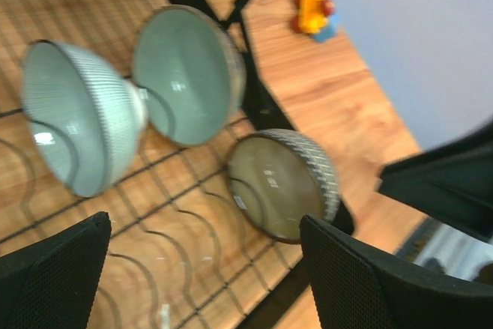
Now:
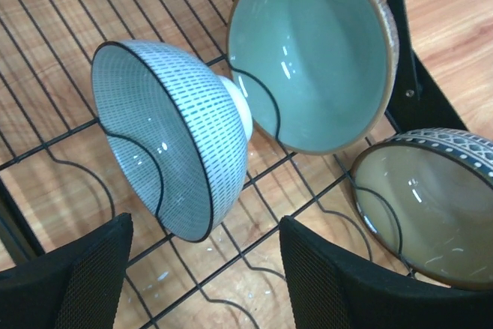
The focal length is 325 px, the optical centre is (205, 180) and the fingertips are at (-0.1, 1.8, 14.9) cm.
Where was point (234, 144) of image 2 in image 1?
[131, 128]
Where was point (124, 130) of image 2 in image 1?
[45, 117]
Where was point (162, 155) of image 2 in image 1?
[75, 138]
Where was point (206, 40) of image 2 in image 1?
[118, 65]
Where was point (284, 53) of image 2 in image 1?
[174, 76]
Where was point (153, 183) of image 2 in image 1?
[66, 162]
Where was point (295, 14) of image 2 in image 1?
[183, 50]
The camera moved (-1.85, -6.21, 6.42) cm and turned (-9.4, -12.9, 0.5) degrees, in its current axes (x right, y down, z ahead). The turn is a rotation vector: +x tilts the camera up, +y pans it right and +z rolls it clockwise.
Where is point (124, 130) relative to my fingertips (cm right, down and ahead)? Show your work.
Same point in image 1: (45, 117)
Lens distortion: small
Corrected for the turn = (45, 117) rotated by (9.4, 12.9, -0.5) degrees = (123, 68)
Shift in y = 68 − 130 = -62 px
Pixels from centre = 68 − 180 = -112 px
Depth = (focal length × move down − pixels from centre × move ahead) ÷ shift = (325 × (-6.21) − (-112) × 6.42) ÷ (-62) = (-2018.25 − (-719.04)) ÷ (-62) = -1299.21 ÷ (-62) = 21.0 cm
Right of the camera = (x − centre x) × depth ÷ focal length = (124 − 205) × 21.0 ÷ 325 = -5.2 cm
Down from the camera = (y − centre y) × depth ÷ focal length = (130 − 180) × 21.0 ÷ 325 = -3.2 cm
From the fingertips = (right, down, depth) − fingertips = (-5.2, -3.2, 21.0) − (-0.1, 1.8, 14.9) = (-5.1, -5.0, 6.1) cm
Would closing now pinch that exact spot? no
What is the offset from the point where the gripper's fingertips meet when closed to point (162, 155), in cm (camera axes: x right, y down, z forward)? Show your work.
Same point in image 1: (75, 138)
Lens distortion: small
Corrected for the turn = (75, 138) rotated by (9.4, 12.9, -0.5) degrees = (151, 87)
Shift in y = 87 − 155 = -68 px
Pixels from centre = 87 − 180 = -93 px
Depth = (focal length × move down − pixels from centre × move ahead) ÷ shift = (325 × (-6.21) − (-93) × 6.42) ÷ (-68) = (-2018.25 − (-597.06)) ÷ (-68) = -1421.19 ÷ (-68) = 20.9 cm
Right of the camera = (x − centre x) × depth ÷ focal length = (162 − 205) × 20.9 ÷ 325 = -2.8 cm
Down from the camera = (y − centre y) × depth ÷ focal length = (155 − 180) × 20.9 ÷ 325 = -1.6 cm
From the fingertips = (right, down, depth) − fingertips = (-2.8, -1.6, 20.9) − (-0.1, 1.8, 14.9) = (-2.7, -3.4, 6.0) cm
Would closing now pinch that exact spot? no
